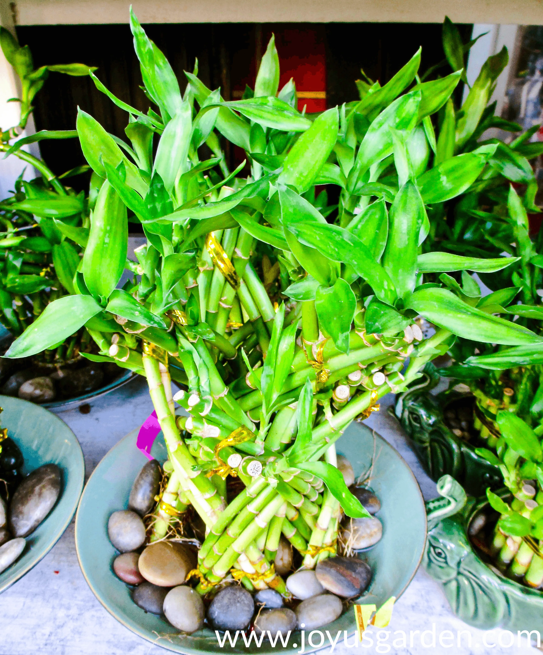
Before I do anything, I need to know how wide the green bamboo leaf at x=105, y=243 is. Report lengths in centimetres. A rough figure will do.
about 3 centimetres
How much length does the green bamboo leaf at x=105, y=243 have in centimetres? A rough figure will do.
about 8 centimetres
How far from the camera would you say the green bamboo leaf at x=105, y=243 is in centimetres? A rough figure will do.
about 44 centimetres
